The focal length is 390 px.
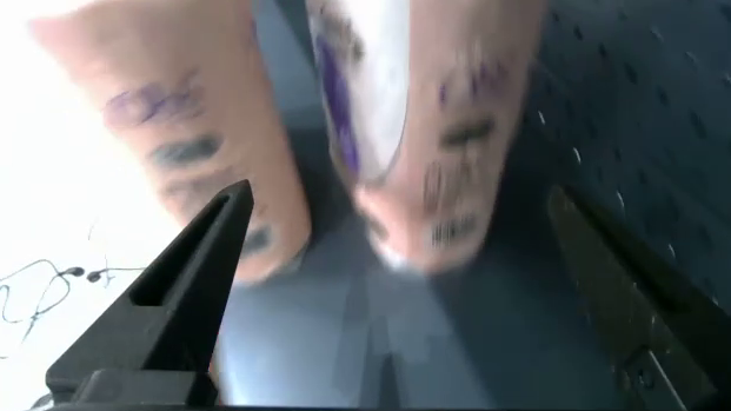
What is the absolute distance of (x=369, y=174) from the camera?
0.21m

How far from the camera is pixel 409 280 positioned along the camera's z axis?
0.827 feet

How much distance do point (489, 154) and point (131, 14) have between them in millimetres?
158

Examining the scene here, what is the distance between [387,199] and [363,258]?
65mm

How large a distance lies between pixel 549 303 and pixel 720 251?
0.10 meters

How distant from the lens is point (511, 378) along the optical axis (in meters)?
0.22

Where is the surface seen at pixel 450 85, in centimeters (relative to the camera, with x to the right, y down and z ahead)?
(3.5, -4.9, 15.8)

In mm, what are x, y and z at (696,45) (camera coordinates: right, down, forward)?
(177, -86, 205)

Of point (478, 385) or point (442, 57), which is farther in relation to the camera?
point (478, 385)

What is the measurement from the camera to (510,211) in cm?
27.8

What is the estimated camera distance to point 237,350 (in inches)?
9.16

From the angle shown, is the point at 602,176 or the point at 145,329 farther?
the point at 602,176

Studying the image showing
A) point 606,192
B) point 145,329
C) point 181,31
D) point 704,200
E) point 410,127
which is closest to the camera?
point 145,329

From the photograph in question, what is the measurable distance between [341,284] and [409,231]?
0.199 feet

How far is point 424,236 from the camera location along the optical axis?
0.23 metres

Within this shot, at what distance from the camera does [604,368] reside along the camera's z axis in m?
0.22

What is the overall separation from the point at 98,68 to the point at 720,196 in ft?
0.98

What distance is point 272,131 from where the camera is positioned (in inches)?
7.36

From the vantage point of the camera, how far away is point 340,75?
0.18m

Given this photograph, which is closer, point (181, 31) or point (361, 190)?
point (181, 31)

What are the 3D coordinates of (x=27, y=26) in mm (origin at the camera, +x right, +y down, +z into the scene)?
(-99, -52, 114)

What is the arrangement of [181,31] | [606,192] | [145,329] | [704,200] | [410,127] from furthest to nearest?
[606,192] > [704,200] > [410,127] > [181,31] > [145,329]

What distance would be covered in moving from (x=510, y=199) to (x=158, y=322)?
25.7 centimetres
